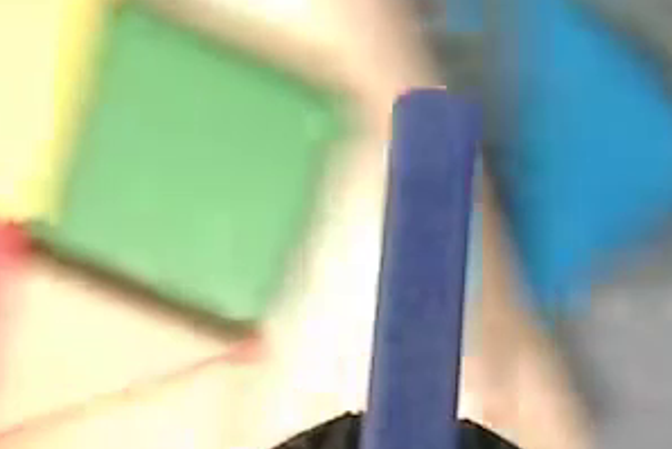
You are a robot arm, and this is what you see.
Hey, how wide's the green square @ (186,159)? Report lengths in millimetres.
~35 millimetres.
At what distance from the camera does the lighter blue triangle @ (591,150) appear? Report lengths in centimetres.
~14.2 centimetres.
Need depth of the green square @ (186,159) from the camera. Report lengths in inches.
~5.6 inches.
